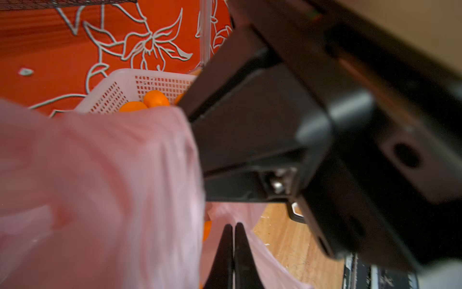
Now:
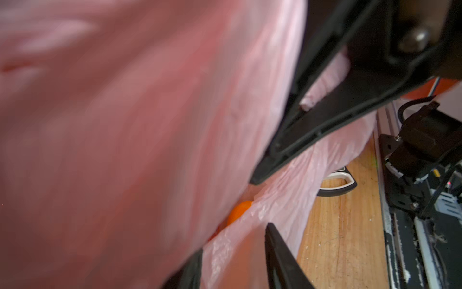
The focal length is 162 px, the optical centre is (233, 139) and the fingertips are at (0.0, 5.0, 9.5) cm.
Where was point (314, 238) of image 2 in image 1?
[283, 260]
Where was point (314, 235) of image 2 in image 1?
[283, 257]
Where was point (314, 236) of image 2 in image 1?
[284, 258]
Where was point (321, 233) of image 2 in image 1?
[290, 256]
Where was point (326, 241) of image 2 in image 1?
[293, 264]
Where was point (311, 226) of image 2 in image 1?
[283, 248]
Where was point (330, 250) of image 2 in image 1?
[295, 273]
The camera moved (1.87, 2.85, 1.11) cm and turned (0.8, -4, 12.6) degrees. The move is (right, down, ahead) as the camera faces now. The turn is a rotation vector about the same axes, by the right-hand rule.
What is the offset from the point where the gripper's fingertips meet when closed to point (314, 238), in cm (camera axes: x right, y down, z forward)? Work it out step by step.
In image 1: (283, 260)
Lens distortion: small, but non-square pixels can throw off triangulation
Depth ≈ 28.3 cm
Right of the camera ≈ 14.1 cm
Down from the camera ≈ 16.2 cm
From the fingertips = (right, down, depth) - fingertips = (14.1, 16.2, 28.3) - (0.0, 5.0, 9.5) = (14.1, 11.2, 18.8) cm
Would closing now pinch that exact spot? no
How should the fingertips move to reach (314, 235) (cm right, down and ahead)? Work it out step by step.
In image 1: (283, 257)
Lens distortion: small, but non-square pixels can throw off triangulation
Depth ≈ 28.6 cm
Right of the camera ≈ 14.2 cm
Down from the camera ≈ 15.9 cm
From the fingertips = (right, down, depth) - fingertips = (14.2, 15.9, 28.6) - (0.0, 5.0, 9.5) = (14.2, 10.9, 19.1) cm
Would closing now pinch that exact spot? no
